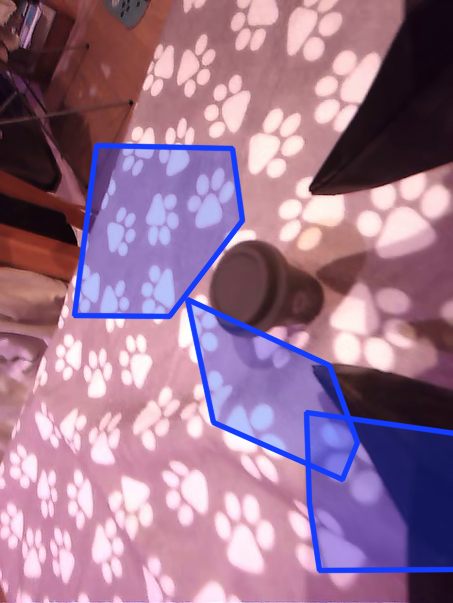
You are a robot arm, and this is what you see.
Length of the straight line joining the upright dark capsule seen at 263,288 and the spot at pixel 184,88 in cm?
16.8 cm
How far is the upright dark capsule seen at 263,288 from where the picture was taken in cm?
14.2 cm
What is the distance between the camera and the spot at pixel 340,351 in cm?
16.4 cm
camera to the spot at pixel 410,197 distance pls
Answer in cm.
15.4 cm
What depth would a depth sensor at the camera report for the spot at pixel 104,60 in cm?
184.4 cm
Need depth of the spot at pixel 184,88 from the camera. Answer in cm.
25.2 cm
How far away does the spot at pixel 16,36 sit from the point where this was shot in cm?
148.6 cm
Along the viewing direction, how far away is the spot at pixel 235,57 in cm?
22.4 cm
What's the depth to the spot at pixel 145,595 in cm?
22.6 cm
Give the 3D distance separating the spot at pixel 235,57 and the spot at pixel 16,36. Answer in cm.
166.7 cm
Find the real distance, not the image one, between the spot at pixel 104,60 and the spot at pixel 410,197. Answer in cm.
205.0 cm
